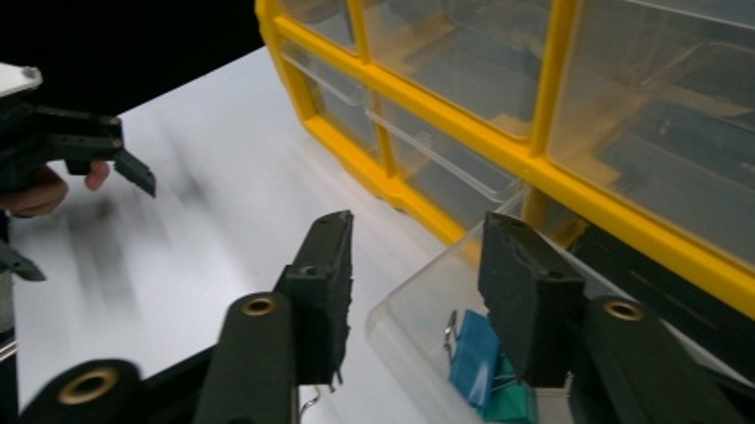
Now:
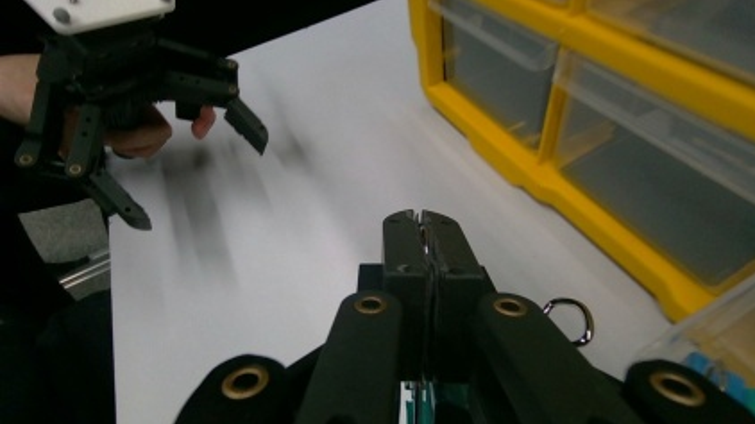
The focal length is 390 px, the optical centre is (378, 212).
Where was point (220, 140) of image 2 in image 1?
[123, 189]
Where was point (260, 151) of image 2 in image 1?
[152, 195]
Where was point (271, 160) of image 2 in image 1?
[171, 201]
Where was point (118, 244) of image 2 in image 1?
[25, 300]
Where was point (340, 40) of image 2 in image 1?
[236, 84]
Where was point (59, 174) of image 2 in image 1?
moved
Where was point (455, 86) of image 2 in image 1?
[326, 118]
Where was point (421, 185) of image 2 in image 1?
[302, 207]
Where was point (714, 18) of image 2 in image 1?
[431, 68]
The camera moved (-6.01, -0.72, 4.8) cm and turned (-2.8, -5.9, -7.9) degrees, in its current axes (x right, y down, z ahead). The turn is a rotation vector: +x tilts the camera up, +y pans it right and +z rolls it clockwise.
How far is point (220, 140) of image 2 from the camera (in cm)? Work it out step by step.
In image 1: (123, 189)
Lens distortion: small
Corrected for the turn = (123, 189) rotated by (2.8, 5.9, 7.9) degrees = (182, 141)
Parallax in x = 182 - 220 = -38 px
Pixels from centre = 182 - 378 = -196 px
Depth = (focal length * move right - pixels from centre * move ahead) / parallax = (390 * (-6.01) - (-196) * 4.8) / (-38) = (-2343.9 - (-940.8)) / (-38) = -1403.1 / (-38) = 36.9 cm
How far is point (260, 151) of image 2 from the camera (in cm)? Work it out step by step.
In image 1: (152, 195)
Lens distortion: small
Corrected for the turn = (152, 195) rotated by (2.8, 5.9, 7.9) degrees = (207, 150)
Parallax in x = 207 - 260 = -53 px
Pixels from centre = 207 - 378 = -171 px
Depth = (focal length * move right - pixels from centre * move ahead) / parallax = (390 * (-6.01) - (-171) * 4.8) / (-53) = (-2343.9 - (-820.8)) / (-53) = -1523.1 / (-53) = 28.7 cm
